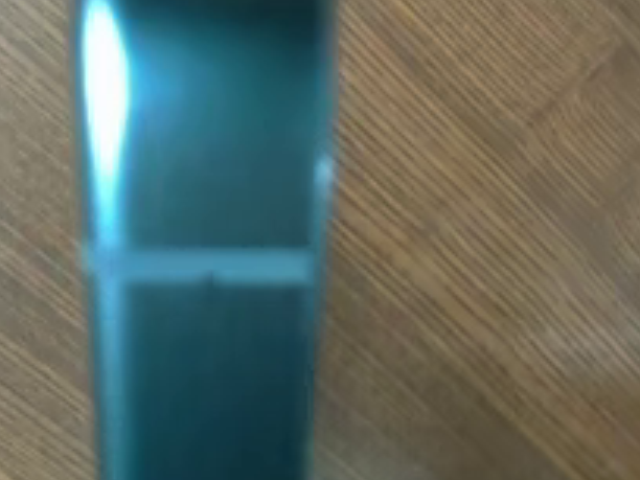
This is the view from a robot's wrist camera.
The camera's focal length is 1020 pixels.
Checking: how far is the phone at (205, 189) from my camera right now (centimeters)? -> 4.3 cm
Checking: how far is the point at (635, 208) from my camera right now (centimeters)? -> 32.2 cm
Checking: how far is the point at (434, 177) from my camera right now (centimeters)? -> 30.6 cm
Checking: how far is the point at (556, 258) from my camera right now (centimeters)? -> 32.0 cm
